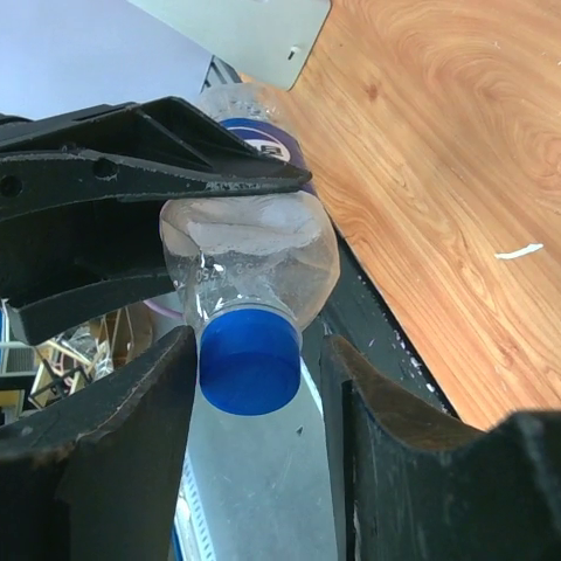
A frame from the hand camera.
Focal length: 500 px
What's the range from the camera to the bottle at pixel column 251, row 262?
Estimated at 17.4cm.
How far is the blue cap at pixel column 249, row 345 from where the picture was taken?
Its depth is about 13.8cm.
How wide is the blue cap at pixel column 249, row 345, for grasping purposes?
Roughly 2.8cm.
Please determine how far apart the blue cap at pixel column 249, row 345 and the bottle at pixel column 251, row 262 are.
Around 4.3cm, point to point.
